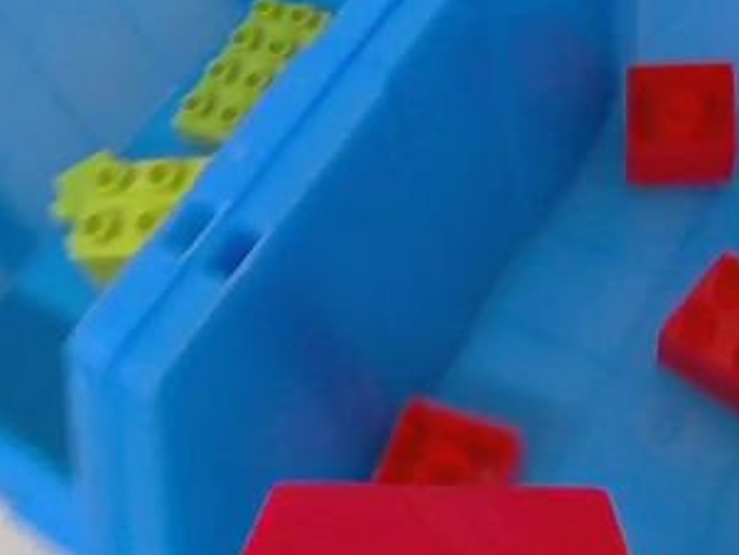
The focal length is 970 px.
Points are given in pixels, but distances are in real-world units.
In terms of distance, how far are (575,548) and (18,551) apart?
0.255 meters

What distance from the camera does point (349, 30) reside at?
207 mm

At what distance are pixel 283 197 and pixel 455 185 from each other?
0.211 feet

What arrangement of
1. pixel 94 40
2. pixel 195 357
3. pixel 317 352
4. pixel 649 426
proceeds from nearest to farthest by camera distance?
pixel 195 357 → pixel 317 352 → pixel 649 426 → pixel 94 40

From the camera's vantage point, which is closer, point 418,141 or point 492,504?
point 492,504

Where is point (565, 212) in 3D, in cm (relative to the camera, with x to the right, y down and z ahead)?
(6.2, -2.0, 30.0)

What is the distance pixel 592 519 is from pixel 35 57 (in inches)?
11.00

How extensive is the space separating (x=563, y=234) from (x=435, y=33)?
0.352 feet

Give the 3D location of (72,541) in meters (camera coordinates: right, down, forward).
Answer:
(-0.068, 0.061, 0.222)

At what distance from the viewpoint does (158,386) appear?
0.572 feet

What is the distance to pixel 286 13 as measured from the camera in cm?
36.0

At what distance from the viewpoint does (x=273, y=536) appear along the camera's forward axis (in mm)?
75

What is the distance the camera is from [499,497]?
0.261 feet

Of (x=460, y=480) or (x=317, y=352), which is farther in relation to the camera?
(x=460, y=480)

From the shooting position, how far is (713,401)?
0.851 feet

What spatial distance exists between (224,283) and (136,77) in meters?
0.190

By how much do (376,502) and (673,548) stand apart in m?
0.187

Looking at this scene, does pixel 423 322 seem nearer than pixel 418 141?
No

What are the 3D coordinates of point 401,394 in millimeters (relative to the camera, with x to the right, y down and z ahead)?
(9, 32, 261)

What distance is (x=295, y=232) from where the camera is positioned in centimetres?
19.1

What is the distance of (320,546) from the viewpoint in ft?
0.241

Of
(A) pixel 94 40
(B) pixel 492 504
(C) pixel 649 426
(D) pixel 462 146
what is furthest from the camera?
(A) pixel 94 40

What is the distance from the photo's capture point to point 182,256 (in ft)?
0.610
